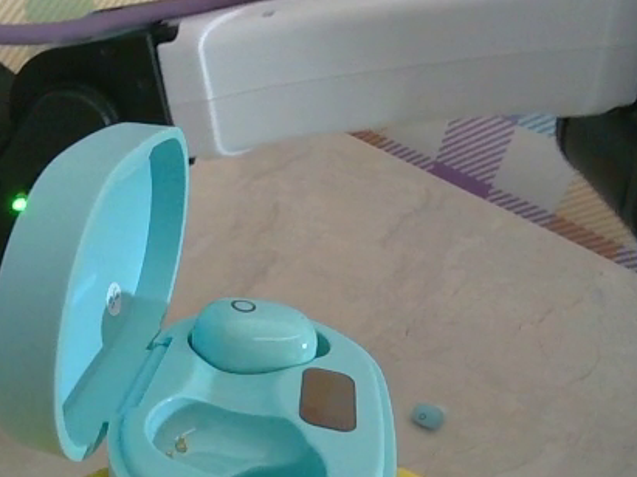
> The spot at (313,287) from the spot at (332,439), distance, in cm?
47.8 cm
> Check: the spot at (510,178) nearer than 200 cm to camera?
yep
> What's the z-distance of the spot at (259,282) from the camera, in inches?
21.5 in
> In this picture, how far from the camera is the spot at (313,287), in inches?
22.0 in
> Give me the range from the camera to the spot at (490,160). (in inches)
33.7 in
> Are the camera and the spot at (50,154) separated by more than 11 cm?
yep
